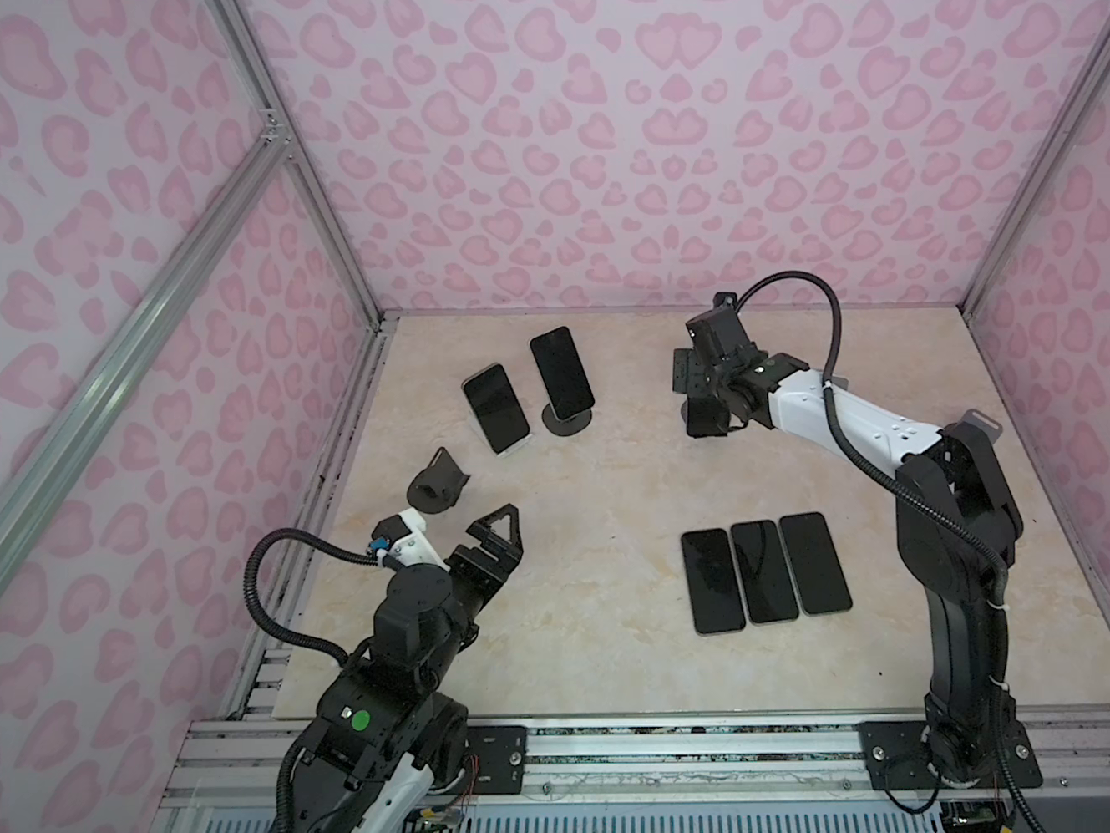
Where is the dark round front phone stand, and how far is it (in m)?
(437, 489), 0.922 m
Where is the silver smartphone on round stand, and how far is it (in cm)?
(563, 375), 98.7 cm
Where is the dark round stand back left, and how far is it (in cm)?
(567, 426), 104.9 cm
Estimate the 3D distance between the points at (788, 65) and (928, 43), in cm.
19.4
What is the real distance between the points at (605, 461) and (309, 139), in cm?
68.8
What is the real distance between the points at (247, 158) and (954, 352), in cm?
121.3
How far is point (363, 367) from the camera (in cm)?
119.1
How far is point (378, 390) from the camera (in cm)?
111.6
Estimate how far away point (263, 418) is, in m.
0.929
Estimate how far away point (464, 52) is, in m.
0.888
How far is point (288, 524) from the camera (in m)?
0.993
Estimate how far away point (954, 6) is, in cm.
85.7
